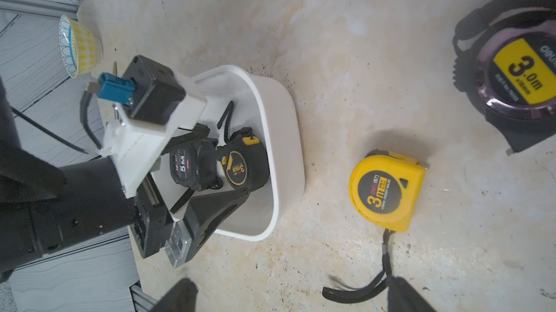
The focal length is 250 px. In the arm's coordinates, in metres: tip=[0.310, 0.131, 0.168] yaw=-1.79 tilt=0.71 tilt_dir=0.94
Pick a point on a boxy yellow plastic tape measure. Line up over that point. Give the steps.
Boxy yellow plastic tape measure: at (387, 177)
Where the gripper would land: (400, 180)
Error right in the picture ≈ -0.010 m
Error up in the picture ≈ 0.001 m
Picture right, in the arm's axes = (cos(yaw), sin(yaw)) = (cos(-1.79), sin(-1.79)) = (-0.217, -0.976)
Picture up, in the arm's axes = (-sin(yaw), cos(yaw)) = (0.976, -0.217)
Move = error right × picture right + error up × picture up = -0.010 × (-0.217, -0.976) + 0.001 × (0.976, -0.217) = (0.003, 0.010) m
Target = tip + move = (0.310, 0.131) + (0.003, 0.010) = (0.313, 0.141) m
Distance to move = √(0.003² + 0.010²) = 0.010 m
Lined up to begin with (within 0.02 m)? 0.010 < 0.02, so yes
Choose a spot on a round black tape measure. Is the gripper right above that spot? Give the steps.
Round black tape measure: at (530, 72)
Where the gripper would land: (400, 180)
Error right in the picture ≈ 0.064 m
Error up in the picture ≈ 0.076 m
Picture right, in the arm's axes = (cos(yaw), sin(yaw)) = (cos(-1.79), sin(-1.79)) = (-0.217, -0.976)
Picture up, in the arm's axes = (-sin(yaw), cos(yaw)) = (0.976, -0.217)
Move = error right × picture right + error up × picture up = 0.064 × (-0.217, -0.976) + 0.076 × (0.976, -0.217) = (0.060, -0.079) m
Target = tip + move = (0.310, 0.131) + (0.060, -0.079) = (0.370, 0.052) m
Distance to move = √(0.060² + (-0.079)²) = 0.099 m
Lined up (within 0.02 m)? 0.099 ≥ 0.02, so no
